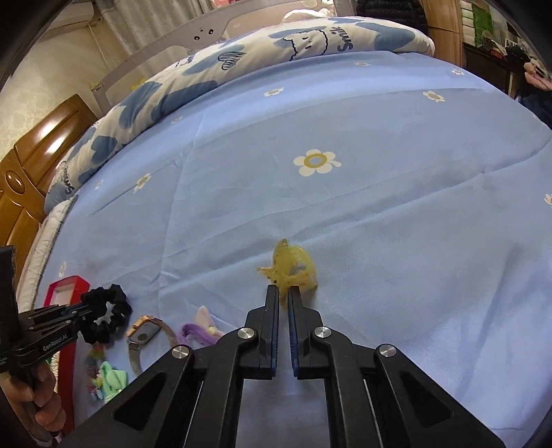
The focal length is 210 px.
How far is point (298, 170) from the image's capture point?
0.719 ft

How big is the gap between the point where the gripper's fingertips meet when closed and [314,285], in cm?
2.6

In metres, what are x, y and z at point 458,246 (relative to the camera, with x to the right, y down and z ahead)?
(0.137, 0.007, 0.122)

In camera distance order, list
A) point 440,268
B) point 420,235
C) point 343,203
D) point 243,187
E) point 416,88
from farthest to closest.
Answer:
point 416,88 > point 243,187 > point 343,203 > point 420,235 > point 440,268

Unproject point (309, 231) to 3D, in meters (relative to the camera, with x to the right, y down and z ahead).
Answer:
(0.023, -0.004, 0.173)

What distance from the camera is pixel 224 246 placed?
18.8cm

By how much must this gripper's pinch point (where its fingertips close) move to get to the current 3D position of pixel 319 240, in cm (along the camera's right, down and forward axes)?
(2.9, -3.4, 3.5)

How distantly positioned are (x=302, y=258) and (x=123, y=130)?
857 mm

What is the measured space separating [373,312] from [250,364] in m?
0.089

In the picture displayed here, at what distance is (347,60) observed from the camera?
0.480 meters

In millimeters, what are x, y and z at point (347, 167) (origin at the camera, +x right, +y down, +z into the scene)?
(69, -71, 202)

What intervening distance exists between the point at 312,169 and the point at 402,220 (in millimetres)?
108

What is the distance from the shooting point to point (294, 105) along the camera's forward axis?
1.080 feet

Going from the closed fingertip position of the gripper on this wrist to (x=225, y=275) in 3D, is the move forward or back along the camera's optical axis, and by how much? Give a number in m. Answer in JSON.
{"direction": "forward", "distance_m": 0.041}

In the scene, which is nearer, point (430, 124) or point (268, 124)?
point (430, 124)

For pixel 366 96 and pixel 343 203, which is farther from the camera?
pixel 366 96

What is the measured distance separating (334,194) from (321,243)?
5.2cm

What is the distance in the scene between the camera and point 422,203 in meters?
0.154

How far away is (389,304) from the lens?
120 mm

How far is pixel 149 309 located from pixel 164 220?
116mm

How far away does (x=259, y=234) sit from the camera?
185 mm

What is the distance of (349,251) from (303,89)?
1.309 feet

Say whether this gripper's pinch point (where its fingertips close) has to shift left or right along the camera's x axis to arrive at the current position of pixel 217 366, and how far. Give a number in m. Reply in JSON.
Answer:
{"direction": "left", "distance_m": 0.022}

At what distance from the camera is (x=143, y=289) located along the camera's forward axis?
0.189 m

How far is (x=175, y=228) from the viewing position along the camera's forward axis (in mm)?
225

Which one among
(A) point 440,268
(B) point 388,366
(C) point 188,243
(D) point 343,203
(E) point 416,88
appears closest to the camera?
(B) point 388,366

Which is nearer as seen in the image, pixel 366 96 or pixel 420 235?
pixel 420 235
